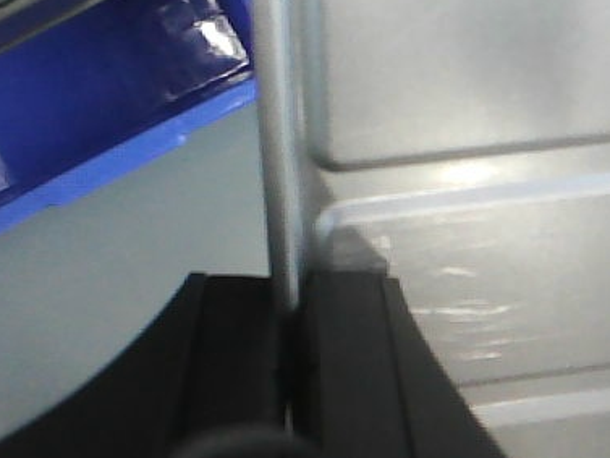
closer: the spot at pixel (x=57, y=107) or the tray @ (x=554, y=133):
the tray @ (x=554, y=133)
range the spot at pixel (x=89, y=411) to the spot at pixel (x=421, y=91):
7.0 cm
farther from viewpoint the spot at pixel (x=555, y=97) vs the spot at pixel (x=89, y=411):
the spot at pixel (x=555, y=97)
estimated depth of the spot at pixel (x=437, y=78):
12.1 cm
